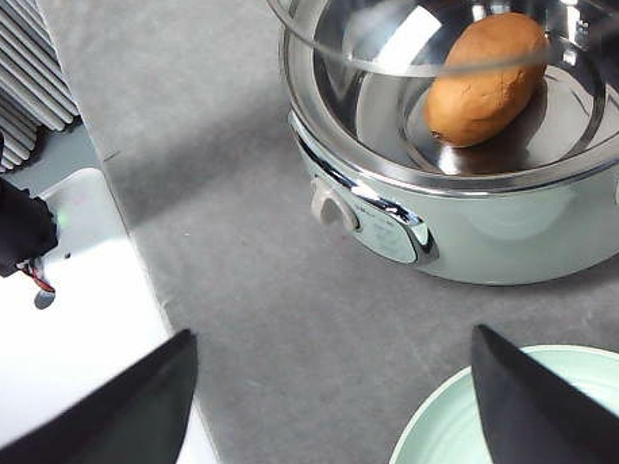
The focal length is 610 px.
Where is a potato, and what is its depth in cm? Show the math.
Location: (483, 80)
Endpoints: (448, 144), (526, 15)
Size in the image = √((526 − 448)² + (144 − 15)²) = 151 px
Real size ≈ 8.9 cm
Depth = focal length × real size ÷ size in the image = 610 × 8.9 ÷ 151 = 36.0 cm
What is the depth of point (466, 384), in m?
0.35
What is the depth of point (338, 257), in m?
0.44
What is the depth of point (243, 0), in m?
0.60
